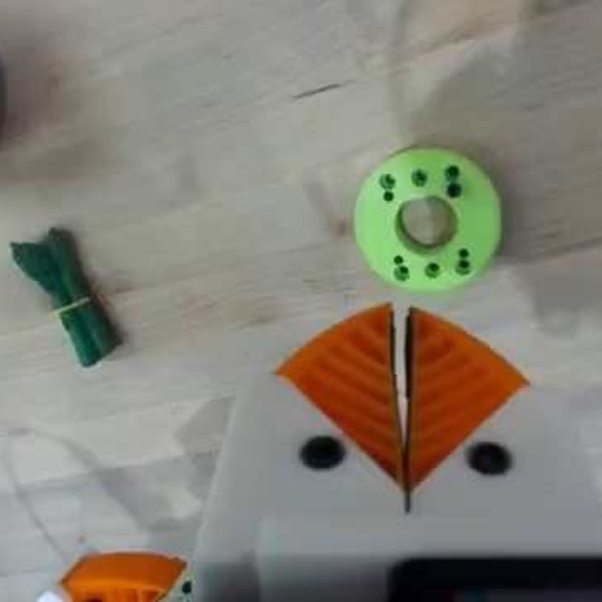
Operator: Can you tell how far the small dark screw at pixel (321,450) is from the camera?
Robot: 12.1 cm or so.
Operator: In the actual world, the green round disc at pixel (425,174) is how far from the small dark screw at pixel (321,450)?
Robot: Roughly 26.2 cm.
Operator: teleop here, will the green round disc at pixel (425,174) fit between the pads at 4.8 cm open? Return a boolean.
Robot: false
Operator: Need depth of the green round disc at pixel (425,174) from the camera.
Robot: The camera is 36.0 cm from the green round disc at pixel (425,174).
